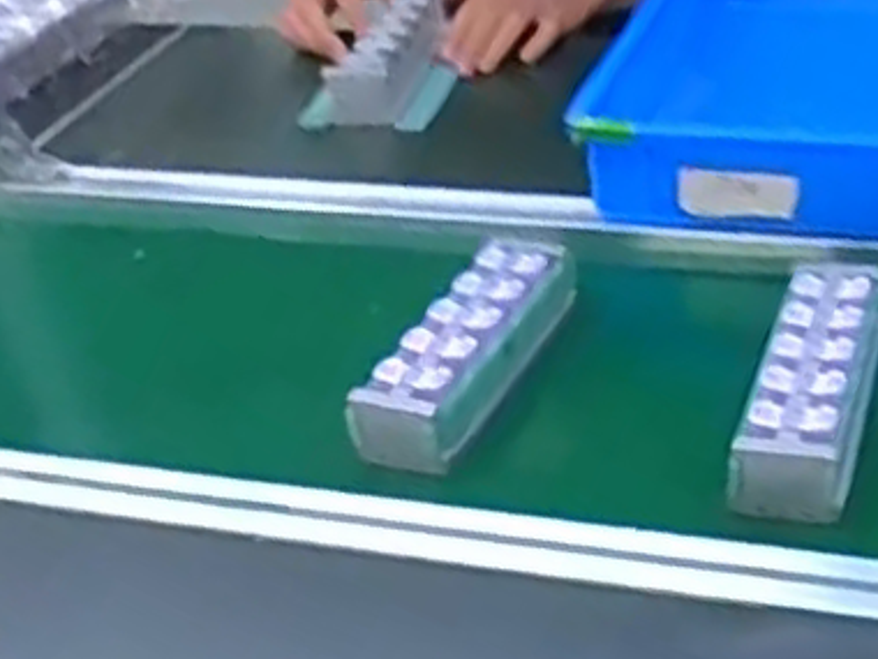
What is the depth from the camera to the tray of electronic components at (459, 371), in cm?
83.3
